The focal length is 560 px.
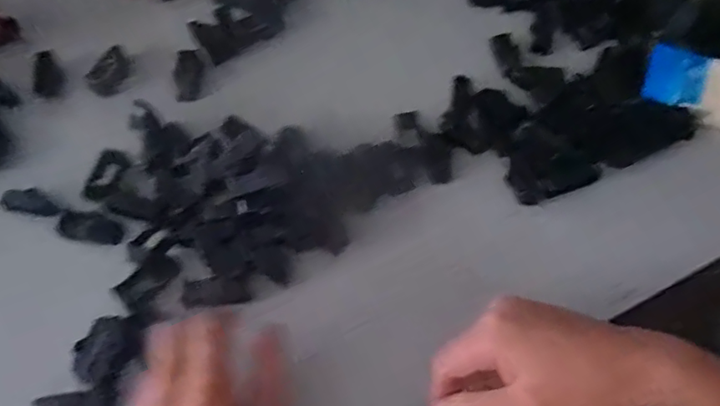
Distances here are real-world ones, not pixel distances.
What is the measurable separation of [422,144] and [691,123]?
22.5cm

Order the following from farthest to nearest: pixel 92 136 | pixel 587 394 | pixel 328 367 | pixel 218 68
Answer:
pixel 218 68
pixel 92 136
pixel 328 367
pixel 587 394

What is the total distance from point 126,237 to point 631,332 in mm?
373

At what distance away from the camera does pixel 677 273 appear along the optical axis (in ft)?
1.372

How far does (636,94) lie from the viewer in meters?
0.483

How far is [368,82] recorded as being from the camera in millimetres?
535

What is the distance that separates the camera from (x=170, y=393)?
30.5cm

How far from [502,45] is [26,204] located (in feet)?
1.452

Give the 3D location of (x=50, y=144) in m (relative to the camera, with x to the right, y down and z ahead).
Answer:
(-0.271, -0.051, 0.481)

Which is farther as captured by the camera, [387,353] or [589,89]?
[589,89]

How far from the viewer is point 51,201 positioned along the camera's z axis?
452 millimetres

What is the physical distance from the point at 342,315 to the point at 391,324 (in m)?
0.039

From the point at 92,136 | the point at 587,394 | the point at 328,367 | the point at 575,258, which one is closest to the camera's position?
the point at 587,394

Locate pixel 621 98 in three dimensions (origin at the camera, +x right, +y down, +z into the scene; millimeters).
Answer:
(227, -91, 484)

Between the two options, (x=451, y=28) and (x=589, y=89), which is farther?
(x=451, y=28)

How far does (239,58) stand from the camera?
543 millimetres

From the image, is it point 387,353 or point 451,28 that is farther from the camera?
point 451,28

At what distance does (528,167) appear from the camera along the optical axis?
0.467 metres

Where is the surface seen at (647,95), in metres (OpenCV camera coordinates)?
(0.247, -0.093, 0.480)

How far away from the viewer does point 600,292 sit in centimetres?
41.7

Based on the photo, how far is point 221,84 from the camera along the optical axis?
52.7 cm

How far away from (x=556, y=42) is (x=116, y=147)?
0.415 m

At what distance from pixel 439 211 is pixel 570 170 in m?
0.116
